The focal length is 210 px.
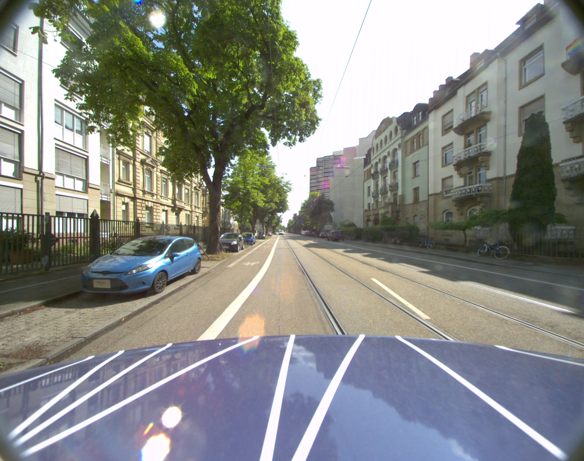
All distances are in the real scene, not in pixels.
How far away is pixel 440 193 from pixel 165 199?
32.2 m

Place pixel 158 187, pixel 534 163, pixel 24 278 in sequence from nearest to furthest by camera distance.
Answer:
1. pixel 24 278
2. pixel 534 163
3. pixel 158 187

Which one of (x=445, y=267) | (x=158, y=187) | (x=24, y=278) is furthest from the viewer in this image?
(x=158, y=187)

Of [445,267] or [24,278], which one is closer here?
[24,278]

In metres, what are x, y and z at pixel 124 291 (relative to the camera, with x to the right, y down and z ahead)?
(-3.84, 1.33, 4.68)

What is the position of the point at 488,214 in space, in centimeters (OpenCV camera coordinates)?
(1208, -115, 1270)

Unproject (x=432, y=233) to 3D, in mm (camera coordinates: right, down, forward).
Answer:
(16422, 144, 24104)

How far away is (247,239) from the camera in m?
23.4

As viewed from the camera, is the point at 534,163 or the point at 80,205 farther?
the point at 80,205

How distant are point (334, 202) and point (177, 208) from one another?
55635mm

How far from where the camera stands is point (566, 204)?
12.7 meters

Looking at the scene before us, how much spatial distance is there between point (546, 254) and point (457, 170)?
1238cm

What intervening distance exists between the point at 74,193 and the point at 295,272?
1652cm

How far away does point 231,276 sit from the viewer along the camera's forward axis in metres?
7.84

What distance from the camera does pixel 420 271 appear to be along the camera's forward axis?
8.40 meters

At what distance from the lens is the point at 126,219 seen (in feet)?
61.6

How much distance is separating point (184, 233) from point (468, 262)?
19.7 metres

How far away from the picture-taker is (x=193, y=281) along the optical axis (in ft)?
24.1

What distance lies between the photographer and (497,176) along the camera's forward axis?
1677 cm

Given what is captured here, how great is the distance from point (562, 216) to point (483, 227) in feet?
13.9

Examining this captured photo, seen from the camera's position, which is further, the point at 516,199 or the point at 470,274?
the point at 516,199

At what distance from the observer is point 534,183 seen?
1016 centimetres

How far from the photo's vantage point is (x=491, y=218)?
12.4 metres
